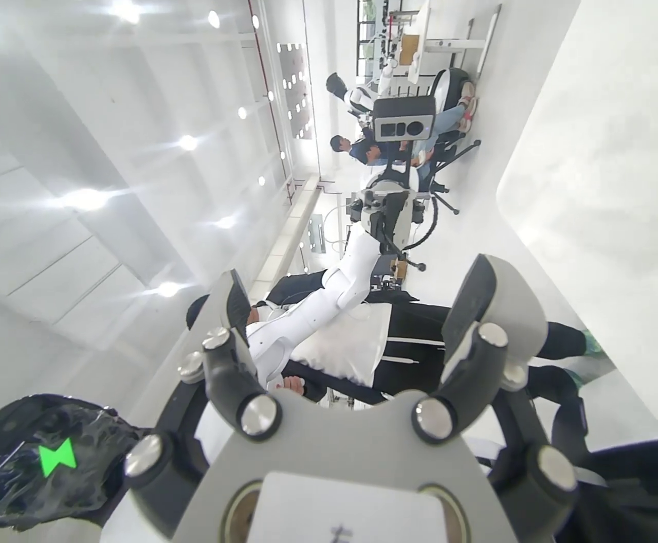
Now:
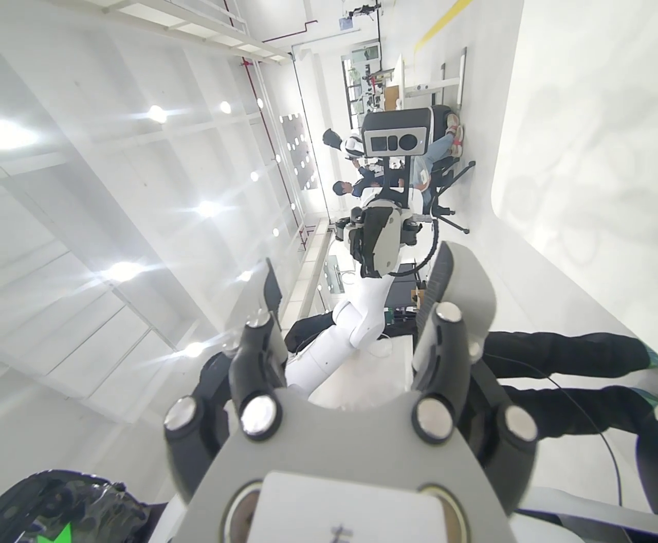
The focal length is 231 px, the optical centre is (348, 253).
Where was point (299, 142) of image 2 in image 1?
[296, 80]
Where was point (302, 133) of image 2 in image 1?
[301, 70]
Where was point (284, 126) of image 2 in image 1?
[281, 57]
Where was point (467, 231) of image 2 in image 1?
[456, 212]
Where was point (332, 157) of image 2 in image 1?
[331, 104]
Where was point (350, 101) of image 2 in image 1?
[360, 40]
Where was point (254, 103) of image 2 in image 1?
[248, 20]
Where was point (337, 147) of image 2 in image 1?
[340, 97]
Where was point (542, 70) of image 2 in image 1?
[588, 70]
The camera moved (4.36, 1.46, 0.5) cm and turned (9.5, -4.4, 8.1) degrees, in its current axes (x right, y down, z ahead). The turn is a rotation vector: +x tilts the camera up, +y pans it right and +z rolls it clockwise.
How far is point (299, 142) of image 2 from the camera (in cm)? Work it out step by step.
In image 1: (296, 80)
Lens distortion: small
Without the rotation = (296, 80) rotated by (-9.5, 4.4, -8.1) degrees = (300, 142)
Shift in x = 300 - 299 = 1 px, too small to triangulate
Depth ~ 640.9 cm
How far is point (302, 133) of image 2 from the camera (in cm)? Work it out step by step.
In image 1: (301, 70)
Lens distortion: small
Without the rotation = (301, 70) rotated by (-9.5, 4.4, -8.1) degrees = (303, 134)
Shift in x = 303 - 302 = 1 px, too small to triangulate
Depth ~ 633.1 cm
